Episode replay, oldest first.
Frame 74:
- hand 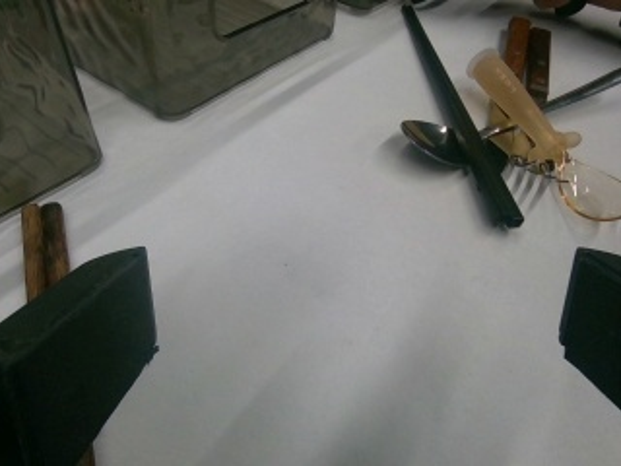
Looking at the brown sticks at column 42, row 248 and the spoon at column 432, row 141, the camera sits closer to the brown sticks.
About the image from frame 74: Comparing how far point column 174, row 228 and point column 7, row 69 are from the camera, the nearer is point column 7, row 69.
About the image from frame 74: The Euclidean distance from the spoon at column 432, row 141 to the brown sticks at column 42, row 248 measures 0.177 metres.
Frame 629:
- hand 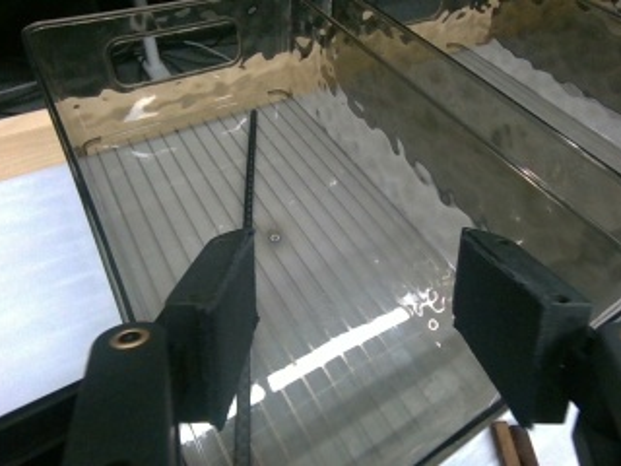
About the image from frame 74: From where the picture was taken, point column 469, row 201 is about 0.202 metres away.
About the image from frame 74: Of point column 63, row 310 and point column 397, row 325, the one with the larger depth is point column 397, row 325.
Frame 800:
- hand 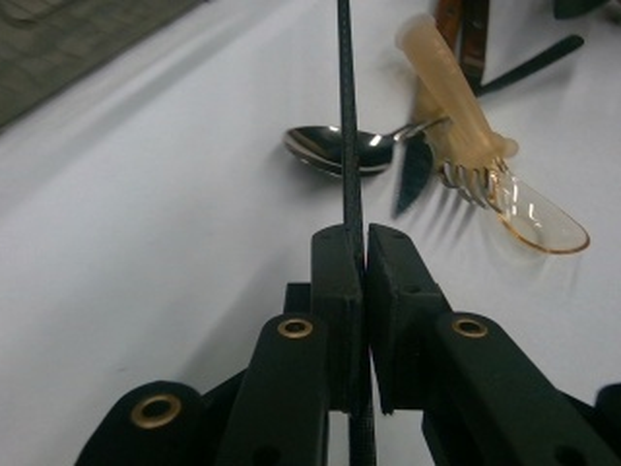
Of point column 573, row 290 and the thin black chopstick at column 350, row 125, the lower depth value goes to the thin black chopstick at column 350, row 125.
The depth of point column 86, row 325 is 0.129 metres.
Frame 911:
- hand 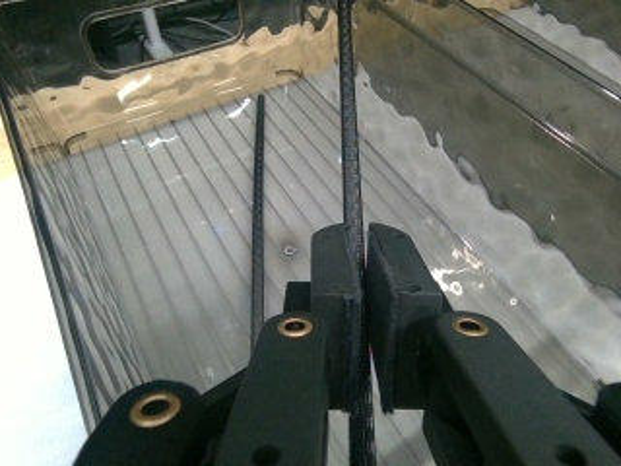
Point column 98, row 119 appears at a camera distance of 0.233 metres.
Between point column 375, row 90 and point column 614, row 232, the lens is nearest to point column 614, row 232.
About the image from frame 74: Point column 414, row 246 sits 0.181 metres from the camera.
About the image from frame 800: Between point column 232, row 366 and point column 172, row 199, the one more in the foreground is point column 232, row 366.
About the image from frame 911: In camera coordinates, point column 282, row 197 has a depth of 0.214 metres.
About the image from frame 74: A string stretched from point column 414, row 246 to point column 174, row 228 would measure 0.101 metres.
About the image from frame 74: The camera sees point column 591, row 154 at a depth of 0.237 metres.
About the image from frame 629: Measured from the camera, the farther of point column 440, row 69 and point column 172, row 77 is point column 172, row 77.
